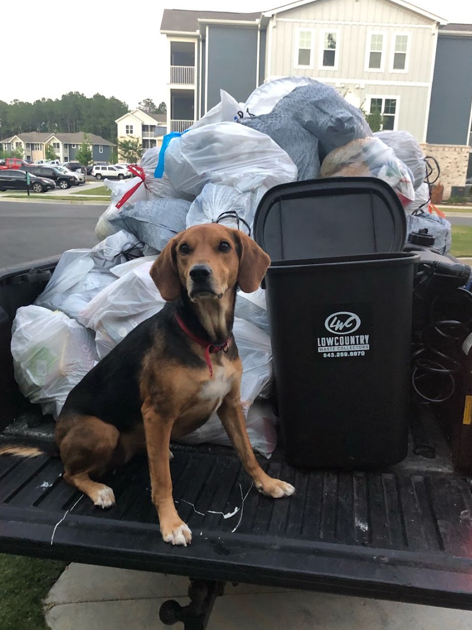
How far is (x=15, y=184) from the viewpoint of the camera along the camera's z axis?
32.4 m

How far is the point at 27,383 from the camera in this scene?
2.55 metres

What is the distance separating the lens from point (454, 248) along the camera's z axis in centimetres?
1171

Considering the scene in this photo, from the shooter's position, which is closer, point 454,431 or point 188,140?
point 454,431

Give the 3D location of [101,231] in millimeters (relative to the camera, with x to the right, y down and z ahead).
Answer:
(-959, -597, 4000)

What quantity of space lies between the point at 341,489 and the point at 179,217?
1.88 metres

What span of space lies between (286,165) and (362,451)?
1.83 m

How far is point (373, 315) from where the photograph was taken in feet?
6.71

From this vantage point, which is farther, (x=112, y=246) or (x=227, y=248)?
(x=112, y=246)

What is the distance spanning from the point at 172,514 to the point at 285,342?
0.74 meters

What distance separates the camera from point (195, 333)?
2.04m

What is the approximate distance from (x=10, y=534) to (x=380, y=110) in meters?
29.3

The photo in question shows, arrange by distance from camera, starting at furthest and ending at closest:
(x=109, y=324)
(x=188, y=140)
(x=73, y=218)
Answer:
1. (x=73, y=218)
2. (x=188, y=140)
3. (x=109, y=324)

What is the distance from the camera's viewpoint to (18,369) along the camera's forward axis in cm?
254

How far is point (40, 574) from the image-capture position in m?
2.61

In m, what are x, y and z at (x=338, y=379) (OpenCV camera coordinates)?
(0.39, 0.24, 2.11)

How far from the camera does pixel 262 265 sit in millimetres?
2076

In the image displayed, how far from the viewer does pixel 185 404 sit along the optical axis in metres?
2.05

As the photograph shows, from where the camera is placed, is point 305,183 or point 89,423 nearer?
point 89,423

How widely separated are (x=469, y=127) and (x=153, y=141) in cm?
4733

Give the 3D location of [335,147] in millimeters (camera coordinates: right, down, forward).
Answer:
(639, -1074, 3576)

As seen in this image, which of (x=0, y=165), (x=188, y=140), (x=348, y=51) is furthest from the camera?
(x=0, y=165)

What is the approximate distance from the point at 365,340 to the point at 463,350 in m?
0.37
